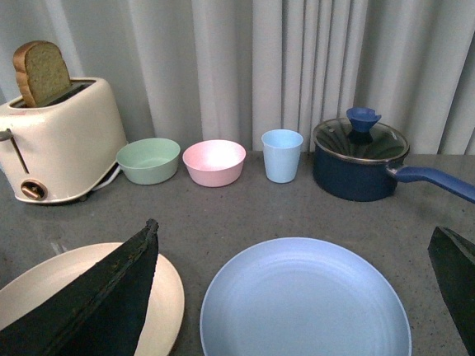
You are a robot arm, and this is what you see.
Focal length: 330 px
The cream plate located at <169, 302> lies at roughly 374 mm from the camera.
Laterally, the light blue plate located at <305, 307> lies away from the gripper tips by 40 mm to the right.
Seen from the wrist camera, the cream plate located at <169, 302> is offset from the fingertips by 117 mm to the left.
The gripper's vertical error to the cream plate located at <169, 302>, expressed in its own frame, is 257 mm down.
The gripper's remaining advance to be level with the light blue plate located at <305, 307> is 172 mm.
The up/down offset of the light blue plate located at <305, 307> from the tool axis, in the tool frame, is 272 mm down.
